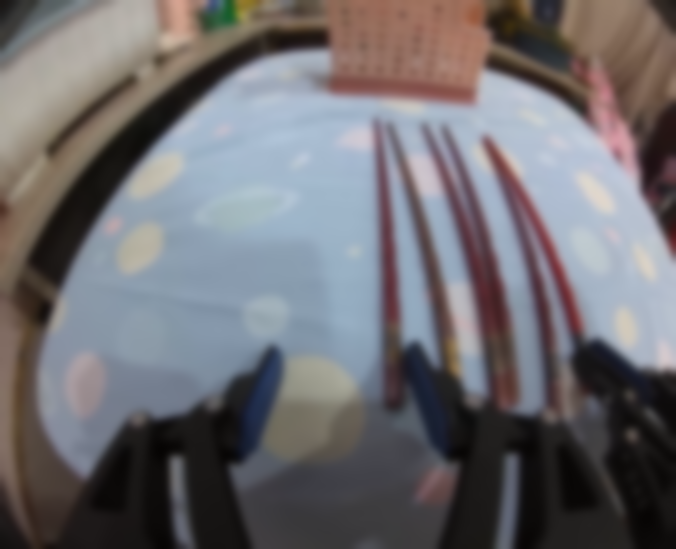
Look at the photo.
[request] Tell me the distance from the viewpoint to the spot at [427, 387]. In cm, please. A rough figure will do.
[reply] ~9 centimeters
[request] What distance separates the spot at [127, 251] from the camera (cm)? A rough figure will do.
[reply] ~16 centimeters
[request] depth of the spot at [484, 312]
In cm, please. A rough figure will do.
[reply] ~13 centimeters
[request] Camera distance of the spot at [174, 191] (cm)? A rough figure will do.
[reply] ~19 centimeters
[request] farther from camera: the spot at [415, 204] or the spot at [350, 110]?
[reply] the spot at [350, 110]
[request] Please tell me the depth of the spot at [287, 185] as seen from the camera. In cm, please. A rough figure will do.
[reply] ~18 centimeters
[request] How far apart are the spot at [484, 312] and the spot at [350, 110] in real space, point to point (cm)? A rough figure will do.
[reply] ~22 centimeters
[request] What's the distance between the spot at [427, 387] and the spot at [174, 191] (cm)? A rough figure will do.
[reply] ~22 centimeters
